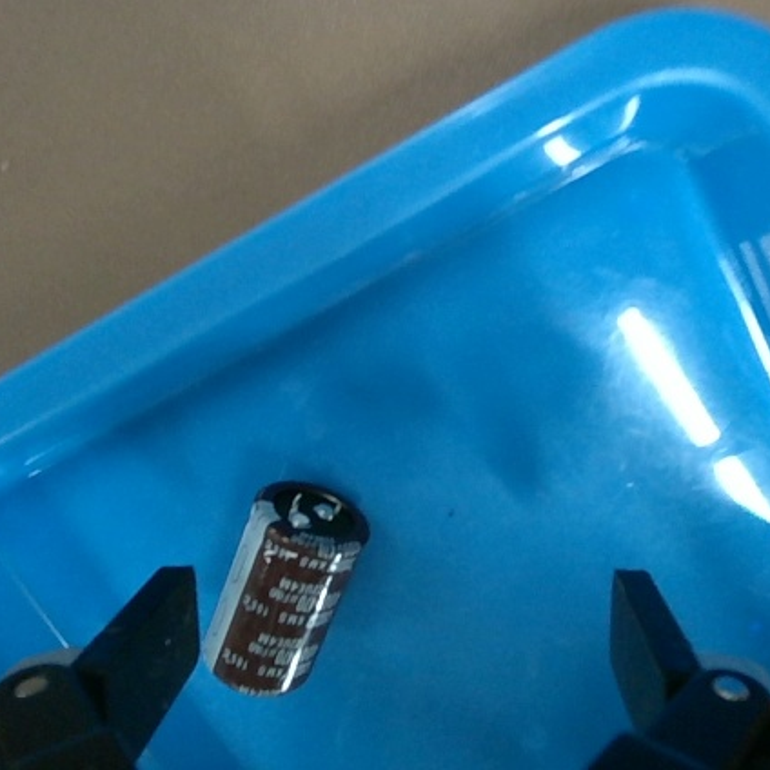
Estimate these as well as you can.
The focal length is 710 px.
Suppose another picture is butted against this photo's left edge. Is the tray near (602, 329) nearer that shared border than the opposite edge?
No
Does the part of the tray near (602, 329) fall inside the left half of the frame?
No
